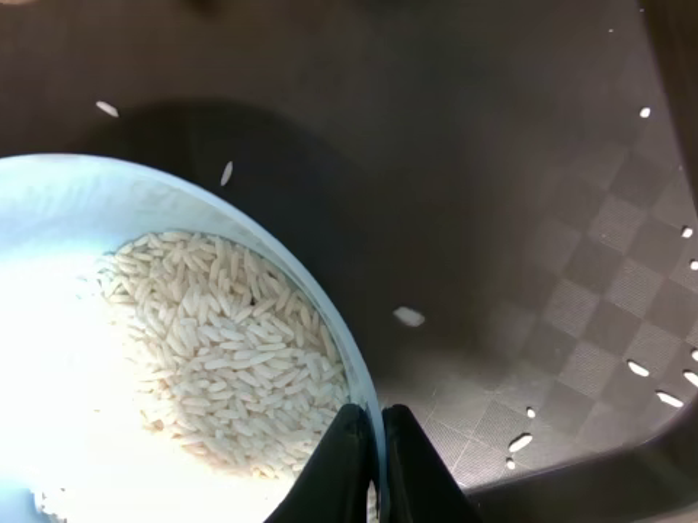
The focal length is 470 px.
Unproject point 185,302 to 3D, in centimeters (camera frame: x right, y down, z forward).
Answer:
(-4.0, 1.0, 11.8)

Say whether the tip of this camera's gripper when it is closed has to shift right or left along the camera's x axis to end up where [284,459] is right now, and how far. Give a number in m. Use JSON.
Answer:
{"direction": "left", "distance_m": 0.019}

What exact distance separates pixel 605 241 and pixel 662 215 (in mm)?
16

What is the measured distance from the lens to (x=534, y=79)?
120mm

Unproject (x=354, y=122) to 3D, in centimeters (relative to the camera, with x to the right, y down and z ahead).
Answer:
(0.1, -3.7, 12.5)

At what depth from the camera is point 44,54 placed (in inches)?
5.21

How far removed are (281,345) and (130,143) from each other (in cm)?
7.0

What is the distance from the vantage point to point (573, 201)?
0.121 m

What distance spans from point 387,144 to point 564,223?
0.167 feet

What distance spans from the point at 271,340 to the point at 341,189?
0.043 m

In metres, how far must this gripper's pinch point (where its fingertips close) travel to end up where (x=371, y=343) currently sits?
0.034

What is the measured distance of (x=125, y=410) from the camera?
121 mm

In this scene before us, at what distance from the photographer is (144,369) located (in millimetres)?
120

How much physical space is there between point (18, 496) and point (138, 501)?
3.3 centimetres

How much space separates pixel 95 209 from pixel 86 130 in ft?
0.116

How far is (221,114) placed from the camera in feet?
0.421

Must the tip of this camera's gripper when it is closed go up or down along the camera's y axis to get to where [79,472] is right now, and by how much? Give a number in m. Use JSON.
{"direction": "down", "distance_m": 0.021}

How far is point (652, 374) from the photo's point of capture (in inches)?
4.76

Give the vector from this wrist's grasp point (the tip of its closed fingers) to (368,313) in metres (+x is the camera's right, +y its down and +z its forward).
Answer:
(0.002, -0.020, 0.032)

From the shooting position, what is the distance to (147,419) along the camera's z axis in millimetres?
120

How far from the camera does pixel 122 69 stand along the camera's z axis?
0.428 ft

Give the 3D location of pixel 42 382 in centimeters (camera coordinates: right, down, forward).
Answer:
(-7.9, 3.1, 12.5)
